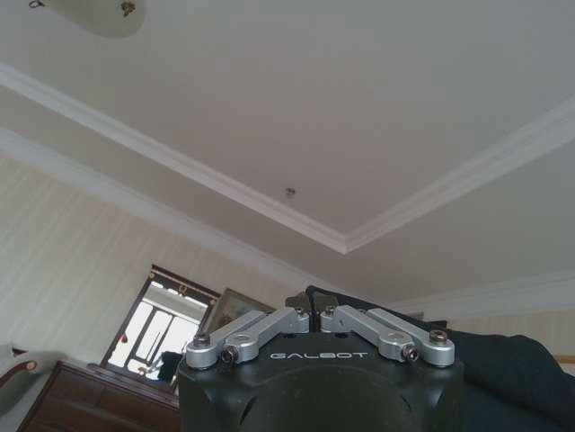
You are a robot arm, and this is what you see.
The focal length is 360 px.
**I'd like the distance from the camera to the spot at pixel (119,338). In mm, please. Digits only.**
3209

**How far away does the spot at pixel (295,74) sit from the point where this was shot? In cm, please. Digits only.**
178.1

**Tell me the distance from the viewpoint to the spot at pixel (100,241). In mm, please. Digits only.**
3459

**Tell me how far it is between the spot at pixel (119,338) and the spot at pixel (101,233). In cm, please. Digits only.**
104.0

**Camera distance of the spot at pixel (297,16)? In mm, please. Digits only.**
1501

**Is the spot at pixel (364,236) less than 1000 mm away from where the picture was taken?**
No

